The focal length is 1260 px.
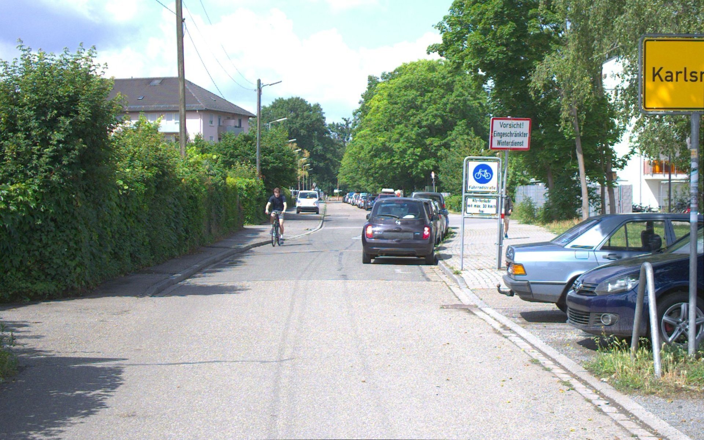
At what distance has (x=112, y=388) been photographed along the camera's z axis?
9.91 meters

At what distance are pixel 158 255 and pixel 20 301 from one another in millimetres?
8251

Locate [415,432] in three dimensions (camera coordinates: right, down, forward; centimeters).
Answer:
(44, 142, 825)

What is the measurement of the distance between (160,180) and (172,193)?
2.25 meters

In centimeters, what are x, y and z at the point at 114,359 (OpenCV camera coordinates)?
(-218, 133, 1166)

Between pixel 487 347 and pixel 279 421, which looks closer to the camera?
pixel 279 421

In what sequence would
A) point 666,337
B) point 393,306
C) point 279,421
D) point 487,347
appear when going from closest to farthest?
point 279,421, point 666,337, point 487,347, point 393,306

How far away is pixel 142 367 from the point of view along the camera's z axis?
11.1m

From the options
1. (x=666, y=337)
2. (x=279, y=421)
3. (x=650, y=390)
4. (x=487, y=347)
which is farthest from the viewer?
(x=487, y=347)

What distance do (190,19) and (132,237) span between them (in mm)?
10309

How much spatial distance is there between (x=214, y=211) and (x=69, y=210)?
744 inches

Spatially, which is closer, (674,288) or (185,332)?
(674,288)

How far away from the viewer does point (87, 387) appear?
9918 millimetres

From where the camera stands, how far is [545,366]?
1184 cm

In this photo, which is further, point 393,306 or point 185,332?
point 393,306

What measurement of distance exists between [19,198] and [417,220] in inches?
491

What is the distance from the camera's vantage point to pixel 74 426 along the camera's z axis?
26.9 ft

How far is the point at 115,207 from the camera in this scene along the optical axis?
825 inches

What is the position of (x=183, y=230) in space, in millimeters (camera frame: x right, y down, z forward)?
(-3835, 344, 28915)

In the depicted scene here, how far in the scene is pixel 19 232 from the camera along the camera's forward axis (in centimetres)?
1750

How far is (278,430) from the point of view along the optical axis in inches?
330

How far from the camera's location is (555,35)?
4736 centimetres

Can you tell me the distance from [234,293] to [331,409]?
10456mm
